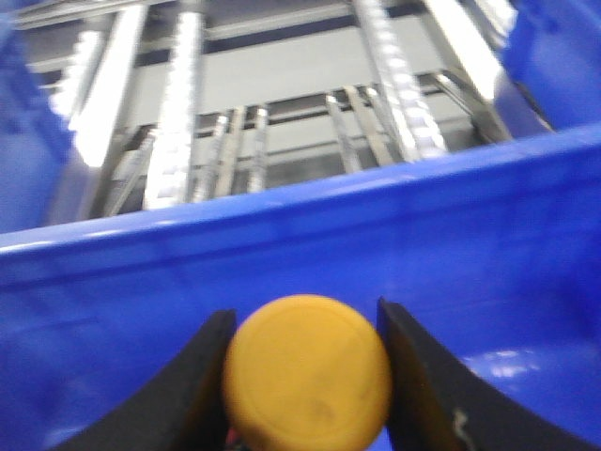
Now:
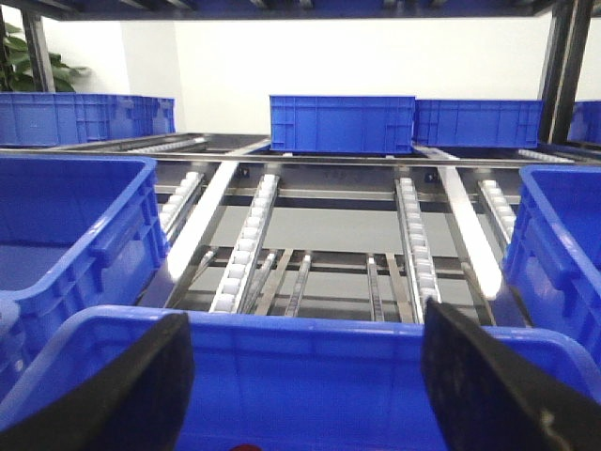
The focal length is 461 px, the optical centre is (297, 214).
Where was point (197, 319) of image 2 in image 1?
[96, 231]
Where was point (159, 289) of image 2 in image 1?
[76, 190]
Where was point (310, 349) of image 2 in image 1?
[278, 233]
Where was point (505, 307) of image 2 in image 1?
[512, 107]
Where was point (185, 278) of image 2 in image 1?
[107, 168]
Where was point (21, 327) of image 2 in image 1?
out of view
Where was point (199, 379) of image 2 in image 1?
[137, 303]
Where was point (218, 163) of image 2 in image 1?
[120, 14]
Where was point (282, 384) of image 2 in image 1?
[252, 283]
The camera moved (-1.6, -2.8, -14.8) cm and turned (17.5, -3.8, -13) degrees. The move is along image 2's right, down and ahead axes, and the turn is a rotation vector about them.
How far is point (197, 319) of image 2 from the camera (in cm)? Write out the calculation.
Same point in image 1: (96, 231)
Lens distortion: small
With the camera's turn undone = (96, 231) rotated by (-17.5, 3.8, 13) degrees = (109, 330)
Shift in x = 109 − 197 = -88 px
Pixels from centre = 109 − 297 = -188 px
Depth = (focal length × move right − pixels from centre × move ahead) ÷ shift = (461 × (-1.6) − (-188) × (-14.8)) ÷ (-88) = (-737.6 − 2782.4) ÷ (-88) = -3520 ÷ (-88) = 40.0 cm
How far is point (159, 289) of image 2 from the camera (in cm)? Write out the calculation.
Same point in image 1: (76, 190)
Lens distortion: small
With the camera's turn undone = (76, 190) rotated by (-17.5, 3.8, 13) degrees = (104, 285)
Shift in x = 104 − 159 = -55 px
Pixels from centre = 104 − 297 = -193 px
Depth = (focal length × move right − pixels from centre × move ahead) ÷ shift = (461 × (-1.6) − (-193) × (-14.8)) ÷ (-55) = (-737.6 − 2856.4) ÷ (-55) = -3594 ÷ (-55) = 65.3 cm
